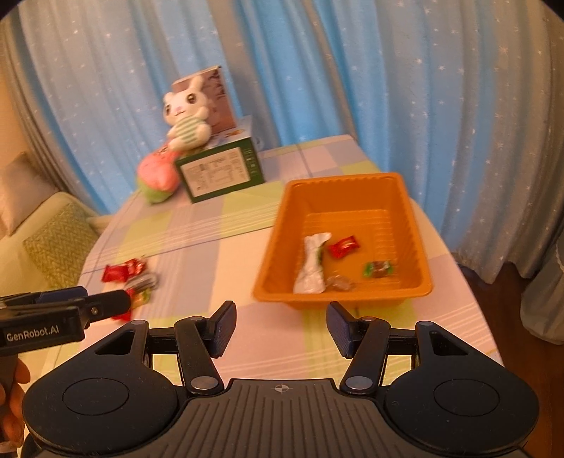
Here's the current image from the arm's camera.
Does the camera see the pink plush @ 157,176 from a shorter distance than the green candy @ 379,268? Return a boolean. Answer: False
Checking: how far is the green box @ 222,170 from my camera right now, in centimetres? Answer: Approximately 62 cm.
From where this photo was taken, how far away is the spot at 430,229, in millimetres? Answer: The spot at 430,229 sits about 410 mm away.
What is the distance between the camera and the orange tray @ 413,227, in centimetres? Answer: It's about 34 cm away.
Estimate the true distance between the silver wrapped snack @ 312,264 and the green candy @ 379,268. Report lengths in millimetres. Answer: 99 mm
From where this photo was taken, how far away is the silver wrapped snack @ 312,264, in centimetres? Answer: It's about 39 cm away.
